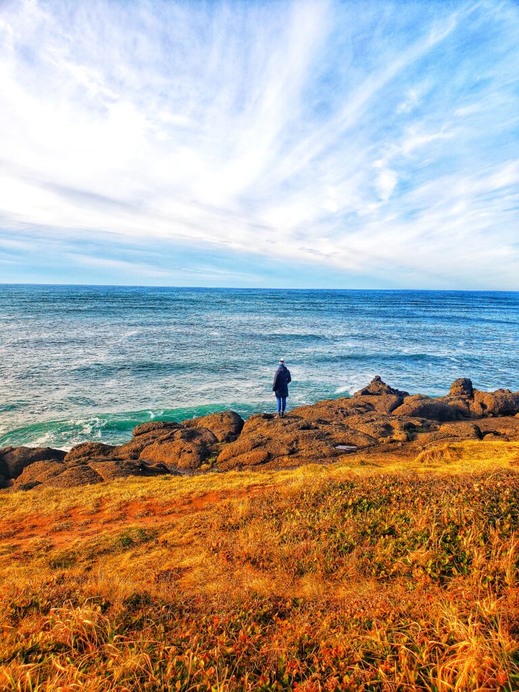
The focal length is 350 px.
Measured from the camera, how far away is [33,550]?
24.7 feet

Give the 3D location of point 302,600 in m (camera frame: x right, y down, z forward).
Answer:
(0.60, 3.57, 4.95)

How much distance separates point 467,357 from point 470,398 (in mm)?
18790

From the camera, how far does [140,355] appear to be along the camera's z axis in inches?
1459

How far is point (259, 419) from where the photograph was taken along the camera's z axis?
18.8 meters

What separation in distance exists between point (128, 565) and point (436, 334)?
58.7 metres

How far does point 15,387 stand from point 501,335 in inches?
2551

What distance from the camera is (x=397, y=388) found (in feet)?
95.7

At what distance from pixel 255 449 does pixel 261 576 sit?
32.4 feet

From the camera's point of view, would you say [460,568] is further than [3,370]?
No

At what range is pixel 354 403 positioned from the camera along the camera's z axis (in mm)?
21922

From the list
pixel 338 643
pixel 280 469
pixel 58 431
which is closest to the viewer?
pixel 338 643

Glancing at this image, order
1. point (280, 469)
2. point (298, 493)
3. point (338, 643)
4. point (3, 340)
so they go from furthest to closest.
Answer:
point (3, 340) → point (280, 469) → point (298, 493) → point (338, 643)

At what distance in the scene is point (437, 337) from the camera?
175 ft

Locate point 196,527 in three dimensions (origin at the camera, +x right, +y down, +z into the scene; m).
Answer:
(-1.43, 4.16, 8.09)

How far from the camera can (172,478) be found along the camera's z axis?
42.6 feet

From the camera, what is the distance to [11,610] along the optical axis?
4.55m

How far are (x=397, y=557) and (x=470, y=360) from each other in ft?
129

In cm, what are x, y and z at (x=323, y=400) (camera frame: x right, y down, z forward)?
(459, 391, 2536)

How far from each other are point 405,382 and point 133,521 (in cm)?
2732

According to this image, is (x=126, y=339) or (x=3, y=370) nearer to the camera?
(x=3, y=370)

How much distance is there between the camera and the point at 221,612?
4.59m

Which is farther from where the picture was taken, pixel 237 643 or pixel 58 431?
pixel 58 431
